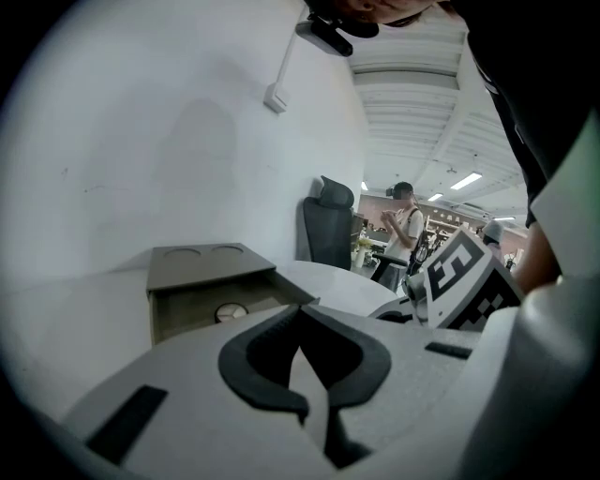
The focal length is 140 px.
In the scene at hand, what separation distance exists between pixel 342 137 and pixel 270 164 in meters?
0.942

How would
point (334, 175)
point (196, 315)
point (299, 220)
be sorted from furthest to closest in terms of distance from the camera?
point (334, 175), point (299, 220), point (196, 315)

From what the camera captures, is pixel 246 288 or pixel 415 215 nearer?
pixel 246 288

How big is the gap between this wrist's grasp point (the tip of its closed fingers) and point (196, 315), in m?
0.197

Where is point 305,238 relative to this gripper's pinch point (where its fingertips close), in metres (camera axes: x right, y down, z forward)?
(0.030, -0.056, 0.773)

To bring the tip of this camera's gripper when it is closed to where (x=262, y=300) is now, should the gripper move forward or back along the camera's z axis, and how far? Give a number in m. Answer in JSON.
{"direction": "forward", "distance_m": 0.152}

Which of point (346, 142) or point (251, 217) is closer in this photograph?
point (251, 217)

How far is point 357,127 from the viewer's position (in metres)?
1.403

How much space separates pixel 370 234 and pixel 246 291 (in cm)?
438.0

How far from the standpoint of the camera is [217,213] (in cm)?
37.7

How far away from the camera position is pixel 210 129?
11.10 inches

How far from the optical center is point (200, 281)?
0.629ft

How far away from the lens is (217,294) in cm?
23.8

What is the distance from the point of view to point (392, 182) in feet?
15.625

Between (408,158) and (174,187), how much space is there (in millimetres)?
4315

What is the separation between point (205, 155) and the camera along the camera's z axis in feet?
0.979

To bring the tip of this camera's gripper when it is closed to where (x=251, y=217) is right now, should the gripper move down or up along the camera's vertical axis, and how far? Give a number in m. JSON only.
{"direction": "up", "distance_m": 0.133}

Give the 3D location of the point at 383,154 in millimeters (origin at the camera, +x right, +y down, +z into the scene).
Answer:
(2127, -2136, 2932)

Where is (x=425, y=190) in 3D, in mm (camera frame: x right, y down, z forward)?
(5036, -1936, 4394)

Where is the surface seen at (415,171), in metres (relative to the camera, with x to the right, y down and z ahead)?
(3.384, -1.978, 3.189)

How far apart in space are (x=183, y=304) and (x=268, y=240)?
42.8 centimetres

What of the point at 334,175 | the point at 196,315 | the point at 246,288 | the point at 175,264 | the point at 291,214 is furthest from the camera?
the point at 334,175

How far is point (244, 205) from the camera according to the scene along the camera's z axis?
44.9 cm

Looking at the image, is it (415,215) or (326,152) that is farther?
(415,215)

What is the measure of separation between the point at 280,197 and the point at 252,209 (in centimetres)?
15.9

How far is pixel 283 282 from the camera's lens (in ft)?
0.944

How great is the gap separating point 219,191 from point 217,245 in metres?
0.154
